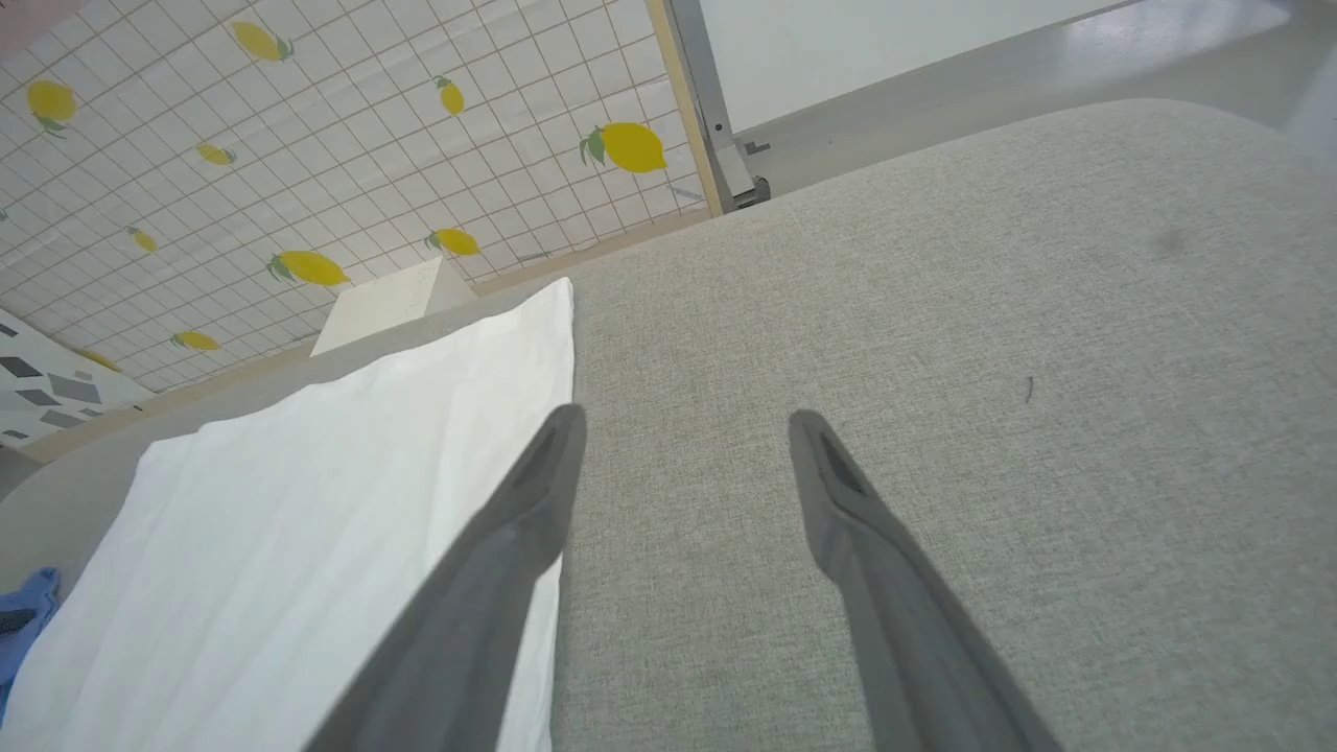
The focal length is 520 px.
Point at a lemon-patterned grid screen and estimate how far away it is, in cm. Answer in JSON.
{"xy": [312, 125], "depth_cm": 66.6}
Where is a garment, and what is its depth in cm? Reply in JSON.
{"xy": [312, 501], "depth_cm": 27.0}
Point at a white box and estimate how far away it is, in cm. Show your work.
Position in the image: (386, 303)
Edges: (325, 323), (460, 277)
Size in pixels = sqrt((460 - 325)^2 + (323 - 277)^2) = 143 px
True size ≈ 23.6 cm
Distance = focal length * true size / size in pixels = 520 * 23.6 / 143 = 85.8 cm
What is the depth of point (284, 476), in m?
0.291
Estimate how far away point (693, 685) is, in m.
0.166
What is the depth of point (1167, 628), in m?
0.140
